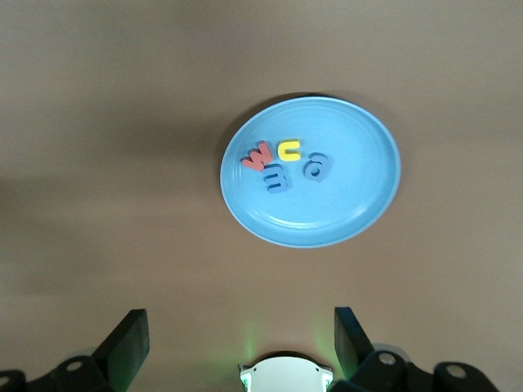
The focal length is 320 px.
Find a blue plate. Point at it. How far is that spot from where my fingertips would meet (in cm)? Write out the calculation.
Where the fingertips would meet: pixel (242, 312), depth ~ 16.4 cm
Blue plate: pixel (313, 196), depth ~ 38.4 cm
Ahead = object depth - fingertip depth = 38.4 - 16.4 = 22.0 cm
Right of the fingertips ~ 7.1 cm
Down from the fingertips ~ -6.1 cm
Straight-line distance = sqrt(ahead**2 + right**2 + down**2) = sqrt(22.0**2 + 7.1**2 + (-6.1)**2) = 23.9 cm
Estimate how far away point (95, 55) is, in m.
0.303
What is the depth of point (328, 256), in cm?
45.2
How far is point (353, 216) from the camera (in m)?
0.390
